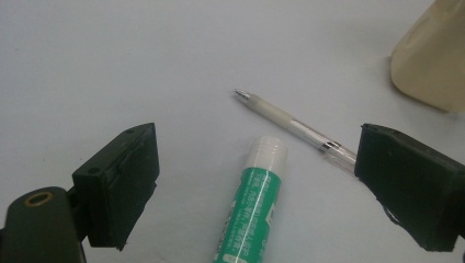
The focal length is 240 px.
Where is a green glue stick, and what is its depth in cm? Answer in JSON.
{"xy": [245, 235], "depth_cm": 12.0}
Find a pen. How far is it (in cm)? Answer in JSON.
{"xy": [341, 156], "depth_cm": 18.1}
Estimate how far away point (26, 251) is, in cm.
4.6
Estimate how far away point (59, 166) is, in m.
0.146
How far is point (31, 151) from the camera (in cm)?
14.8
